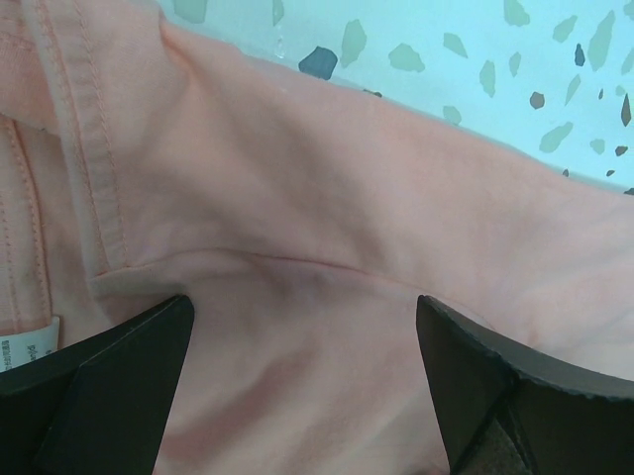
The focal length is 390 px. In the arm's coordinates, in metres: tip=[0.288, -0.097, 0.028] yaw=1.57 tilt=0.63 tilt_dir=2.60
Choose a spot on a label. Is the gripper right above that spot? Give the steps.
Label: at (21, 348)
Spot straight below the gripper: (290, 289)
Gap right in the image ~ -0.095 m
Gap up in the image ~ -0.005 m
Image right, in the arm's axes = (cos(yaw), sin(yaw)) = (cos(1.57), sin(1.57)) = (0.001, 1.000)
Image up, in the arm's axes = (-sin(yaw), cos(yaw)) = (-1.000, 0.001)
Move = gap right * image right + gap up * image up = -0.095 * (0.001, 1.000) + (-0.005) * (-1.000, 0.001) = (0.005, -0.095) m
New position = tip + move = (0.288, -0.097) + (0.005, -0.095) = (0.293, -0.192) m
Length of the move = sqrt(0.005**2 + (-0.095)**2) = 0.095 m
Lined up (within 0.02 m)? 0.095 >= 0.02, so no
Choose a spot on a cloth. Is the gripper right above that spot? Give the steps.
Cloth: at (172, 163)
Spot straight below the gripper: (290, 289)
Gap right in the image ~ -0.041 m
Gap up in the image ~ 0.053 m
Image right, in the arm's axes = (cos(yaw), sin(yaw)) = (cos(1.57), sin(1.57)) = (0.001, 1.000)
Image up, in the arm's axes = (-sin(yaw), cos(yaw)) = (-1.000, 0.001)
Move = gap right * image right + gap up * image up = -0.041 * (0.001, 1.000) + 0.053 * (-1.000, 0.001) = (-0.053, -0.041) m
New position = tip + move = (0.288, -0.097) + (-0.053, -0.041) = (0.235, -0.138) m
Length of the move = sqrt((-0.053)**2 + (-0.041)**2) = 0.067 m
Lined up (within 0.02 m)? 0.067 >= 0.02, so no
